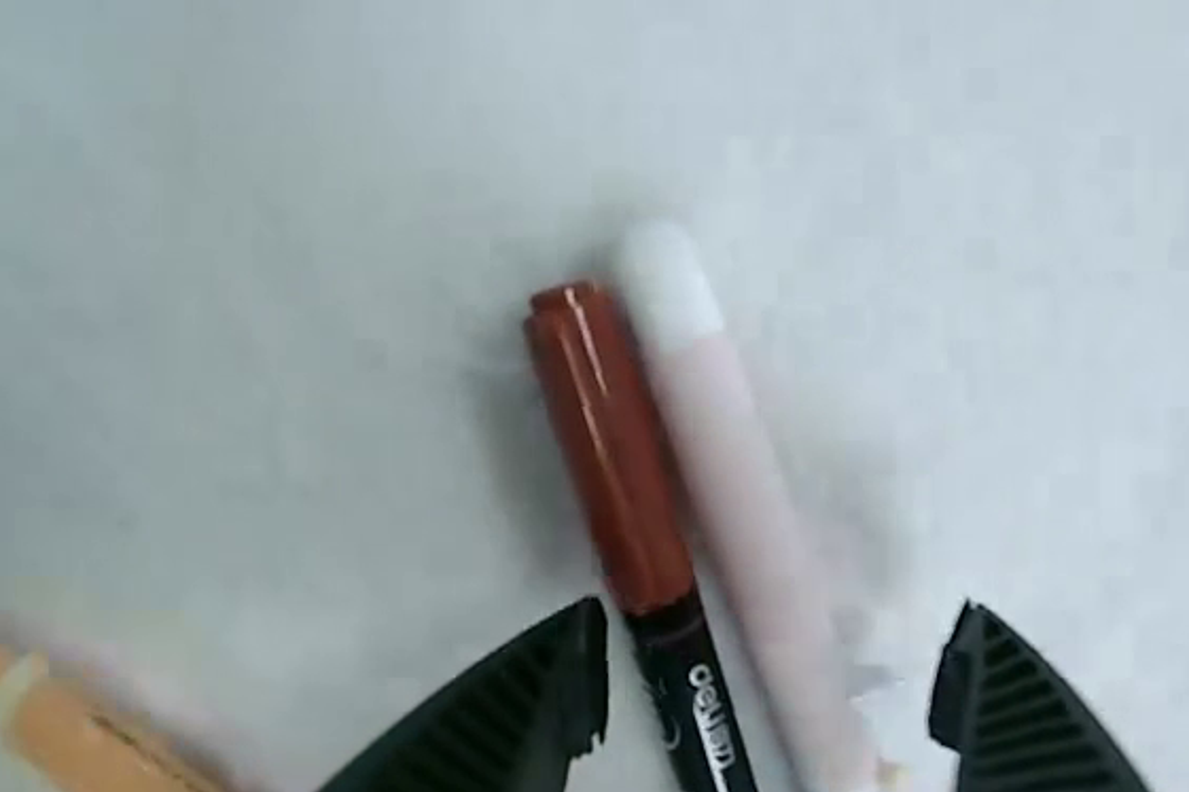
Estimate the white cap's real width, not how big it looks in the image. (in cm) Format: JSON Answer: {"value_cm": 1.2}
The white cap — how long is it? (in cm) Format: JSON Answer: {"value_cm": 1.8}
Using depth, how far is the white cap at (655, 265) from the marker at (717, 439)? (in cm) Format: JSON Answer: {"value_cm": 2.6}
